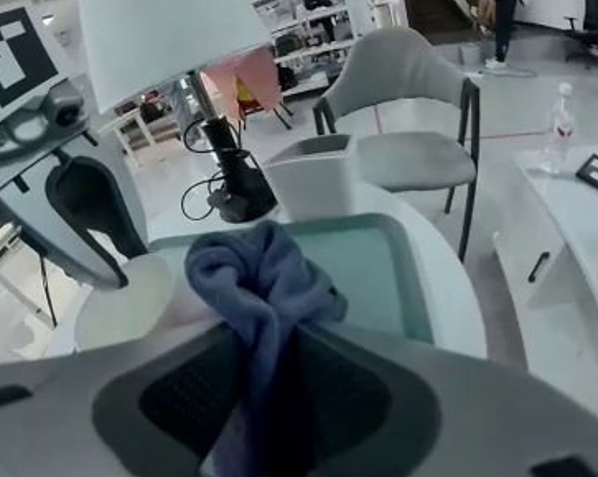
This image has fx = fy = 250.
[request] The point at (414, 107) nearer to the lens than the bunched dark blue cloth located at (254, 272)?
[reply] no
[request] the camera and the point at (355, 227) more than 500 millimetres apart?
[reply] no
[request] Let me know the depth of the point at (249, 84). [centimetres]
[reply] 187.6
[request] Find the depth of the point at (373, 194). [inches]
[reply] 11.4
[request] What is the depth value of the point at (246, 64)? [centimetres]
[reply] 176.0
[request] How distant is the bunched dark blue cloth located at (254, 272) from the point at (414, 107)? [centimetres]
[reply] 260.2
